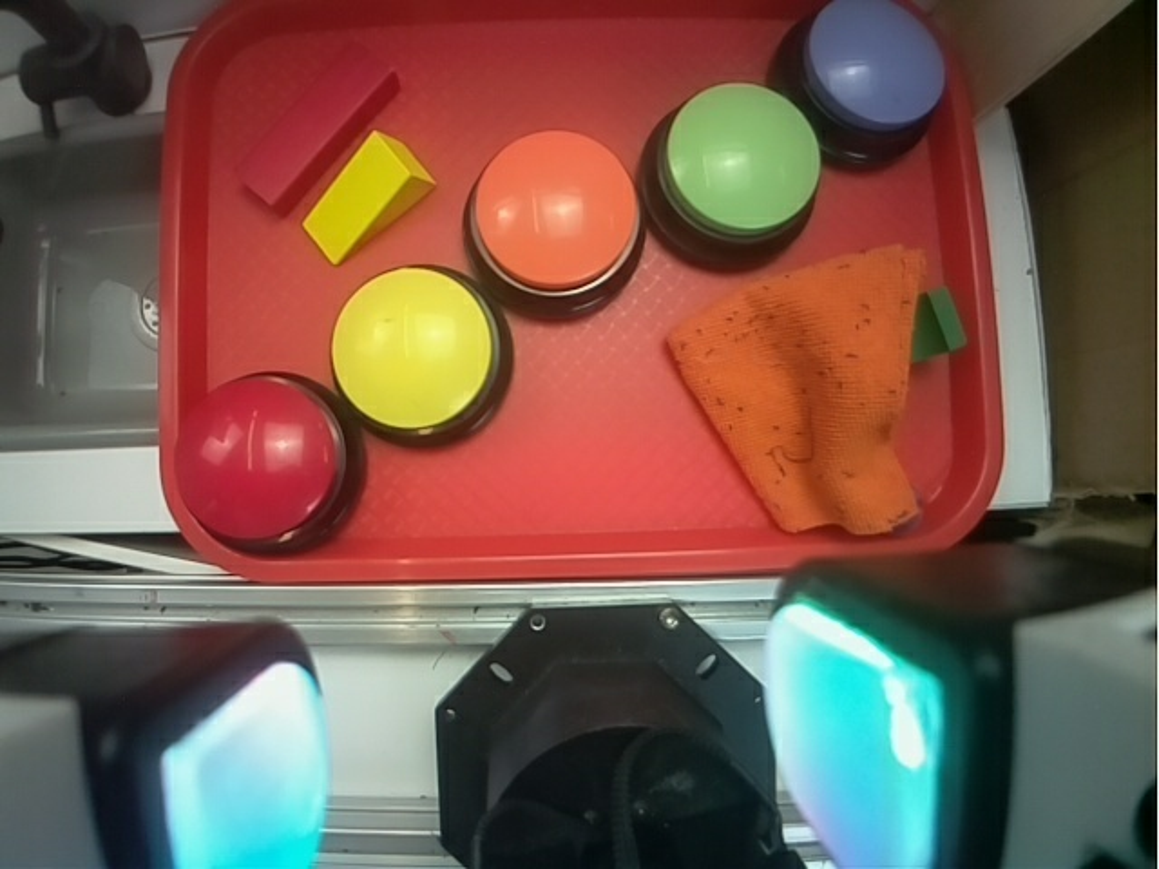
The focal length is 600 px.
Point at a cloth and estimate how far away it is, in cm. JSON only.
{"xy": [808, 391], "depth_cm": 26.0}
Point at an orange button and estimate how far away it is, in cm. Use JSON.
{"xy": [553, 210], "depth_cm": 26.1}
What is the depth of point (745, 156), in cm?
26.1
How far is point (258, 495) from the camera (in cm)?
26.3
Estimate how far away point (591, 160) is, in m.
0.261
